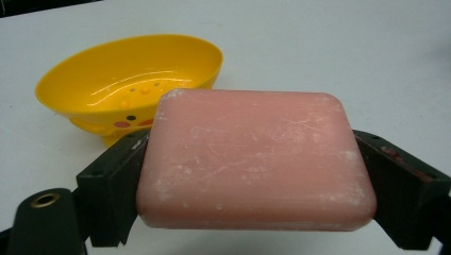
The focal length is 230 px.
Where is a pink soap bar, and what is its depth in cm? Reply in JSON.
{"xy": [254, 167], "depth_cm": 7.2}
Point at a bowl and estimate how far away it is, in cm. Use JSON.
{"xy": [102, 88], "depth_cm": 18.5}
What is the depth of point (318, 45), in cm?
28.0
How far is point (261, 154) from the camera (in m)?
0.074
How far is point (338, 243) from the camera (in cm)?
15.4
